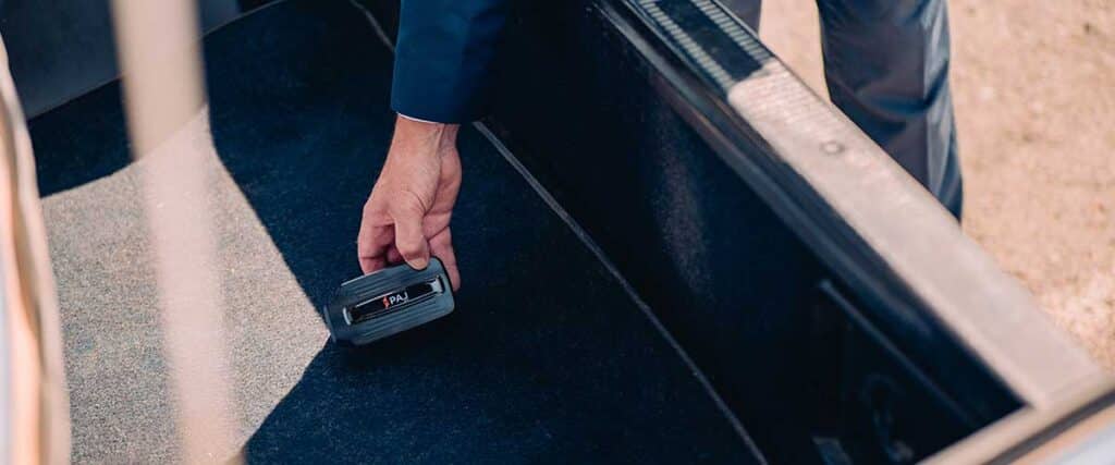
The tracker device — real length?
0.1 m
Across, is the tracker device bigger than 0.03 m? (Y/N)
Y
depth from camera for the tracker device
1.3 m
